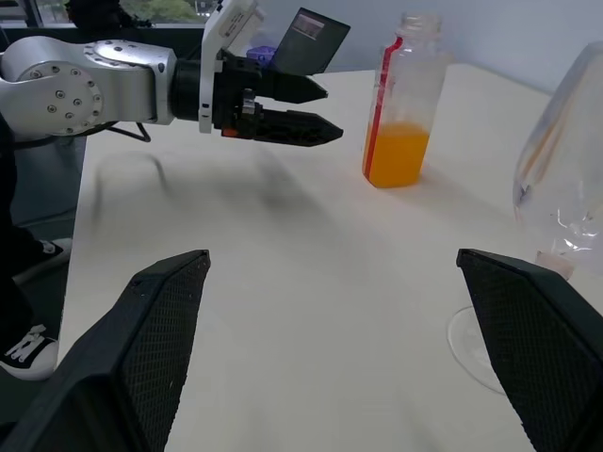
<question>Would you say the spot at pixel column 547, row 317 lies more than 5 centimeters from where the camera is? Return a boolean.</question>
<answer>true</answer>
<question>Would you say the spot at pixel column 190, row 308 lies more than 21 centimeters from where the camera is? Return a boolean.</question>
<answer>false</answer>
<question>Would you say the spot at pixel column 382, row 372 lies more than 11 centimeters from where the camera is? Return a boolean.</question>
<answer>true</answer>
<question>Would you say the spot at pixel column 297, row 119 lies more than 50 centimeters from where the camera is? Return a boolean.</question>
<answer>false</answer>
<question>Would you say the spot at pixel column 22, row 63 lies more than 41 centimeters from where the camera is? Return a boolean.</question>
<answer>false</answer>
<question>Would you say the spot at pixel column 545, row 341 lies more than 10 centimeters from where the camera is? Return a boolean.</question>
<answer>false</answer>
